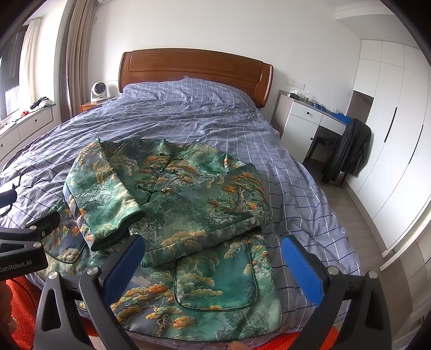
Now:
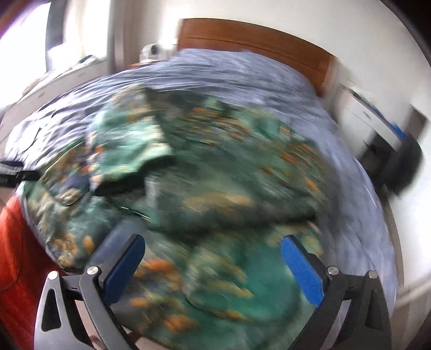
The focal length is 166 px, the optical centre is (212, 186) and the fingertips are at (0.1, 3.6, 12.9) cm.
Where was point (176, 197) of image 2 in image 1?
[154, 242]
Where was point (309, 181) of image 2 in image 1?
[249, 203]
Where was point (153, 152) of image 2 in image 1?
[126, 209]
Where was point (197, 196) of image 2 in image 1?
[168, 237]
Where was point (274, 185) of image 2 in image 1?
[222, 214]
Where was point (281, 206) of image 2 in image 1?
[228, 230]
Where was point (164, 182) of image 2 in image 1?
[142, 231]
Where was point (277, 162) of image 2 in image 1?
[221, 195]
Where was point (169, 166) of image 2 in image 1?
[142, 218]
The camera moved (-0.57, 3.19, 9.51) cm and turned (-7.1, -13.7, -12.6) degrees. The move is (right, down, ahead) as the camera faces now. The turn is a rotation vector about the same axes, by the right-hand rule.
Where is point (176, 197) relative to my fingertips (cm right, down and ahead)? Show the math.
In image 1: (154, 242)
Lens distortion: too large to triangulate
Depth by eye ≈ 20.4 cm
Right of the camera ≈ -4.6 cm
Down from the camera ≈ 1.5 cm
From the fingertips = (right, down, depth) − fingertips = (-4.6, 1.5, 20.4) − (0.1, 3.6, 12.9) = (-4.7, -2.1, 7.5) cm
Between the fingers? no
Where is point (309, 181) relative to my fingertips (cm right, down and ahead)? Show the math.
In image 1: (249, 203)
Lens distortion: too large to triangulate
Depth by eye ≈ 27.2 cm
Right of the camera ≈ 18.0 cm
Down from the camera ≈ -1.0 cm
From the fingertips = (right, down, depth) − fingertips = (18.0, -1.0, 27.2) − (0.1, 3.6, 12.9) = (17.9, -4.6, 14.3) cm
Between the fingers? no
